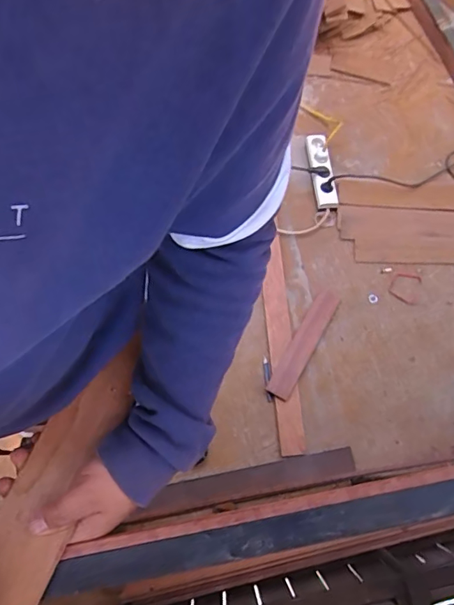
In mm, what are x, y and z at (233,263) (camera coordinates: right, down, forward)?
(6, -30, 397)

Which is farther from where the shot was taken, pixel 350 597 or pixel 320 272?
pixel 320 272

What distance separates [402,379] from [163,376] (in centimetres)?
100.9

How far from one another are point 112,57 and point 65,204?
0.208ft

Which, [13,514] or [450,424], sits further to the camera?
[450,424]

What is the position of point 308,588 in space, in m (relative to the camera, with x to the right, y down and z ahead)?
(0.186, 0.658, 1.039)

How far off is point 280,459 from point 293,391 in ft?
0.584

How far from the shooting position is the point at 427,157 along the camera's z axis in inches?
57.73

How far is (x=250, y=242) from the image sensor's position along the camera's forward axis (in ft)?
1.302

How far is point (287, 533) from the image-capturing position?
394mm

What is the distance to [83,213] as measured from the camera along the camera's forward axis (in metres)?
0.236

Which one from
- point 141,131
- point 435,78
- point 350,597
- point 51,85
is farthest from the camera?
point 435,78

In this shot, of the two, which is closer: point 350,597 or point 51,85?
point 51,85

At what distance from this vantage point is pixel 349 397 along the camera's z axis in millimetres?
1243

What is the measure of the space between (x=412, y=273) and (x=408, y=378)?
11.37 inches

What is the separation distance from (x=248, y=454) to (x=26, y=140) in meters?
1.082

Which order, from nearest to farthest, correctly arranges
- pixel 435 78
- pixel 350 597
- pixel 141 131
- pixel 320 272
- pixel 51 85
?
pixel 51 85
pixel 141 131
pixel 350 597
pixel 320 272
pixel 435 78

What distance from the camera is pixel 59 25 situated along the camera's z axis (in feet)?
0.586

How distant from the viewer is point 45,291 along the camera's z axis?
262mm

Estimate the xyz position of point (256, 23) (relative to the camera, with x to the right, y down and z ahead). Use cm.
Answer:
(1.2, -11.1, 21.0)

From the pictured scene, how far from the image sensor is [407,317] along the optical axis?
4.274 feet

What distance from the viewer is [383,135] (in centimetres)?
155.5

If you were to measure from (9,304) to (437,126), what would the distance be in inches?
59.88
